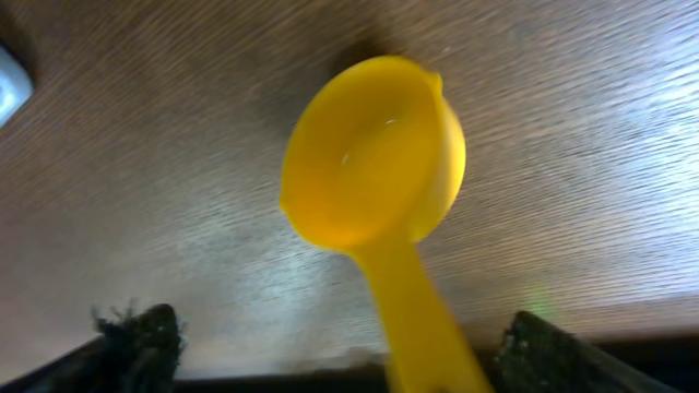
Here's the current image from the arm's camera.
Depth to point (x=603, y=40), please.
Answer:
I'd say 11 cm.
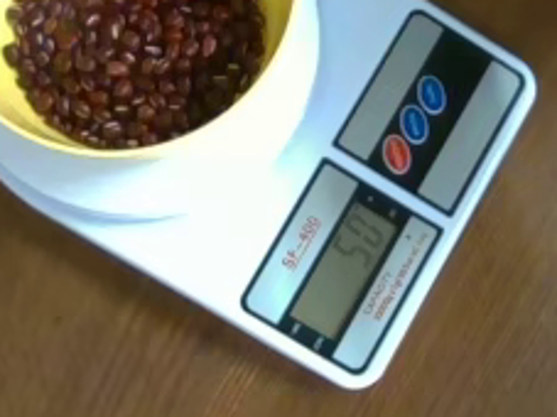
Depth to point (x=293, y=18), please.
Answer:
I'd say 26 cm.
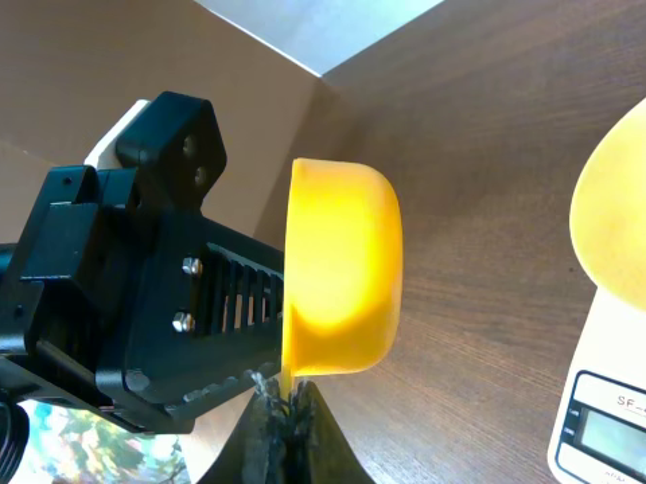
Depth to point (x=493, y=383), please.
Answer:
I'd say 32 cm.
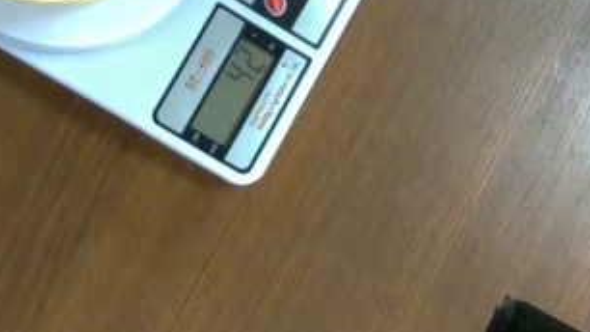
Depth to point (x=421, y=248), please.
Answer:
I'd say 34 cm.
